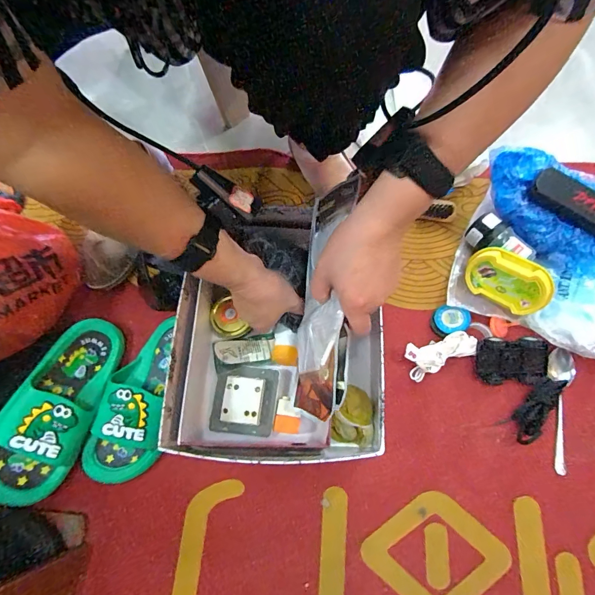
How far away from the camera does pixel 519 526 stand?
1.424 ft

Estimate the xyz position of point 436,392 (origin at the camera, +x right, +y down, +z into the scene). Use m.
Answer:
(0.198, 0.133, 0.489)

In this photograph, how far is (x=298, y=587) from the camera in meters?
0.443

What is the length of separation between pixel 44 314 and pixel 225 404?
281mm

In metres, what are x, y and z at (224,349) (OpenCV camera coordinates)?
(-0.098, 0.073, 0.509)

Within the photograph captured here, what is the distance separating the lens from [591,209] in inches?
18.43

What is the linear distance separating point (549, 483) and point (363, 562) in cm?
26.1

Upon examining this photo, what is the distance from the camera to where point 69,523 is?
477mm

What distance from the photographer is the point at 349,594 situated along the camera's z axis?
1.415 feet

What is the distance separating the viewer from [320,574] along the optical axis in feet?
1.455

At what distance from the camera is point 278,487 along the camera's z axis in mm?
486

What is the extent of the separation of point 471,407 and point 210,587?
1.318 feet

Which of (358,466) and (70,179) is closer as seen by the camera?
(70,179)

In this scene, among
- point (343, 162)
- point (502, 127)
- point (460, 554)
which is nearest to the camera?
point (502, 127)

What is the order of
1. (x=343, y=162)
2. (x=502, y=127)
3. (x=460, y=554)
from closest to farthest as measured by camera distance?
(x=502, y=127) < (x=460, y=554) < (x=343, y=162)

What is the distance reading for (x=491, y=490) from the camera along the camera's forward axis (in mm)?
450

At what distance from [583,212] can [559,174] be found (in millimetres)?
65

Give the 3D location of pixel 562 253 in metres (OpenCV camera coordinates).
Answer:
(0.399, -0.066, 0.503)

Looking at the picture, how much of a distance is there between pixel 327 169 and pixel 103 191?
0.357 m

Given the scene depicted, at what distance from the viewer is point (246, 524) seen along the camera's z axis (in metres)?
0.475

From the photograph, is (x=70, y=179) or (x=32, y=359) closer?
(x=70, y=179)

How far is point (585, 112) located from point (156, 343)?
2.856 feet

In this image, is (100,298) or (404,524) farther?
(100,298)
